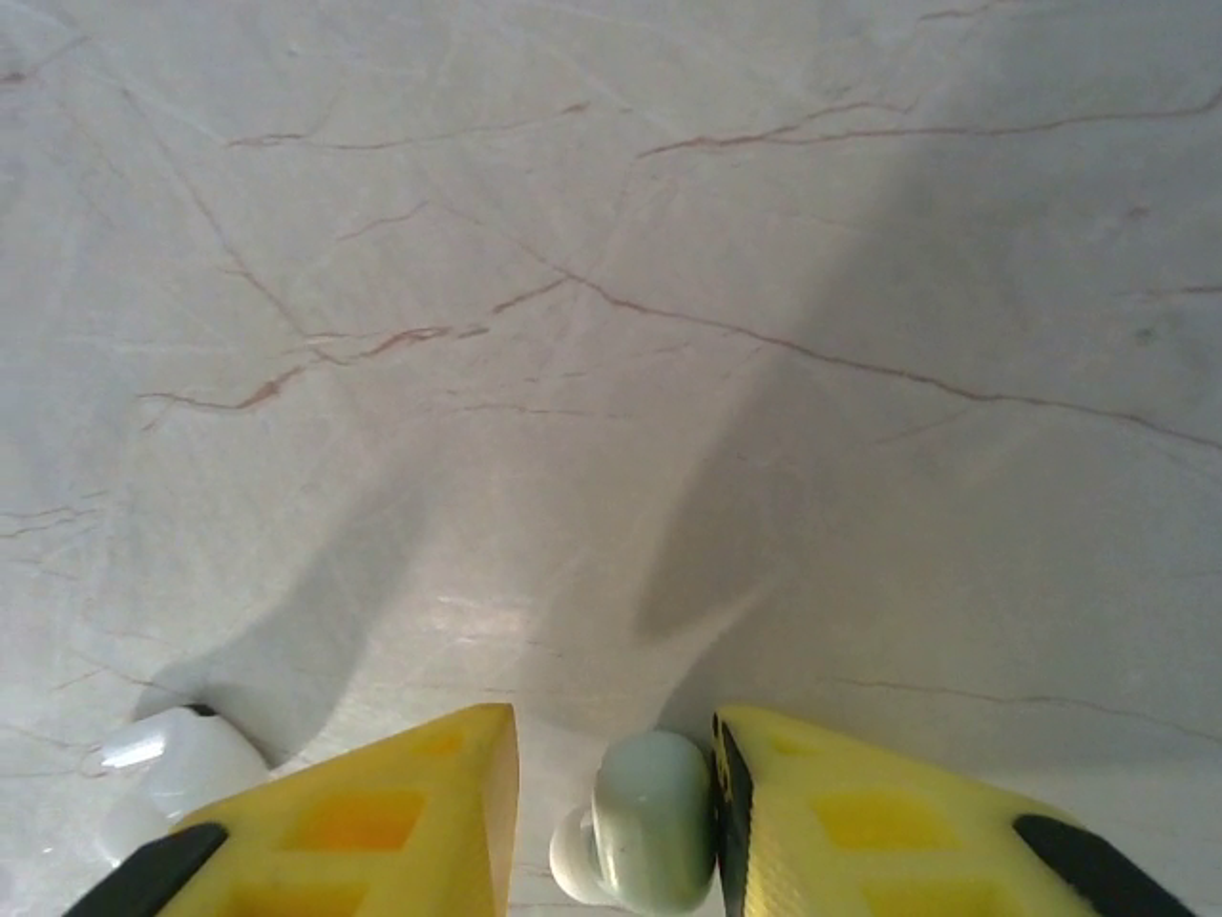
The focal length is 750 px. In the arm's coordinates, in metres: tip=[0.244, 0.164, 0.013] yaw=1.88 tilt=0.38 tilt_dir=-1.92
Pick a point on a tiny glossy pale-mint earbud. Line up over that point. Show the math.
Tiny glossy pale-mint earbud: at (646, 826)
Spot straight below the gripper: (614, 744)
Error right in the image ≈ 0.006 m
Error up in the image ≈ -0.005 m
Image right, in the arm's axes = (cos(yaw), sin(yaw)) = (cos(1.88), sin(1.88)) = (-0.304, 0.953)
Image up, in the arm's axes = (-sin(yaw), cos(yaw)) = (-0.953, -0.304)
Move = error right · image right + error up · image up = 0.006 · (-0.304, 0.953) + (-0.005) · (-0.953, -0.304) = (0.003, 0.007) m
New position = tip + move = (0.244, 0.164) + (0.003, 0.007) = (0.247, 0.171) m
Distance to move = √(0.003² + 0.007²) = 0.008 m
Lined up before moving (within 0.02 m)? 0.008 < 0.02, so yes
